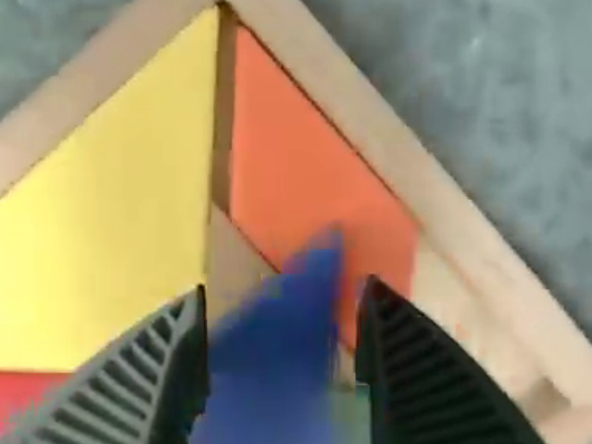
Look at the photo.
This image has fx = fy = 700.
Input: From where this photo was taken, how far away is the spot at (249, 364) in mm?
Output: 126 mm
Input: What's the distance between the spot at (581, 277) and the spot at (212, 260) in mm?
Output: 70 mm
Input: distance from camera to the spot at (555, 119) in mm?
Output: 131 mm
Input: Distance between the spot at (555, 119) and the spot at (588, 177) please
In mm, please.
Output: 12 mm
